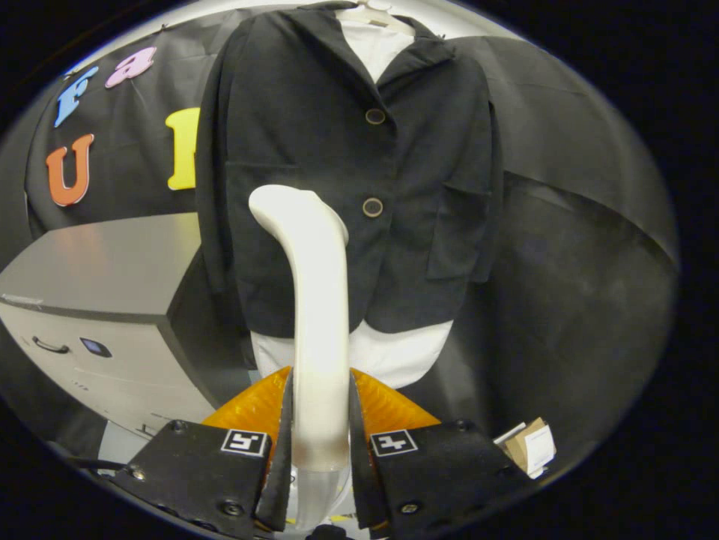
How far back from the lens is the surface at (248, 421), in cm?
7.3
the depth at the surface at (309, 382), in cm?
10.8
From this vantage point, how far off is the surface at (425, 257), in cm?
30.5
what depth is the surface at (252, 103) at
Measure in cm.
17.2
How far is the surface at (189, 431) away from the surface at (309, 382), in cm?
6.8
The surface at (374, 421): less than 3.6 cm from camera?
No
